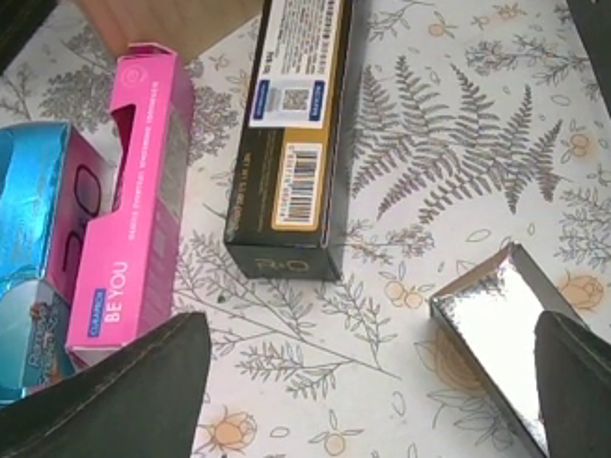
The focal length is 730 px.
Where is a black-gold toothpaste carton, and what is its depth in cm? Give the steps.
Position in the image: (289, 200)
Opposite edges: (248, 103), (354, 114)
Span in the image = √((354 - 248)² + (114 - 103)²) = 107 px
Actual span ≈ 5.2 cm
Depth = focal length × actual span / span in the image = 730 × 5.2 / 107 = 35.5 cm
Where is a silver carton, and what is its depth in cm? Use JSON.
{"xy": [492, 306], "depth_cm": 30.1}
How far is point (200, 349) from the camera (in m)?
0.144
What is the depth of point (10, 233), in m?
0.329
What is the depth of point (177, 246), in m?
0.369
